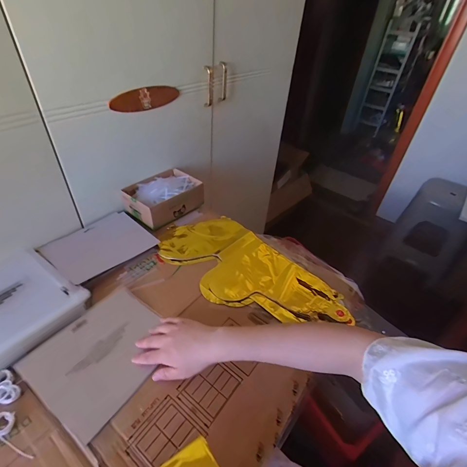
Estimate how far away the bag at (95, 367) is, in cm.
46.1
